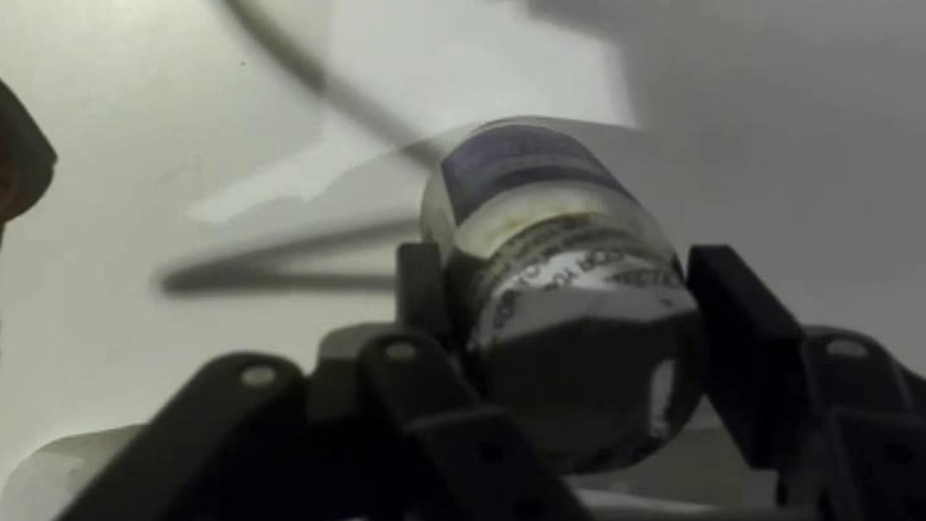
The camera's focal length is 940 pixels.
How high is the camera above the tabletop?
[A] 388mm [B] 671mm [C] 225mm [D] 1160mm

C

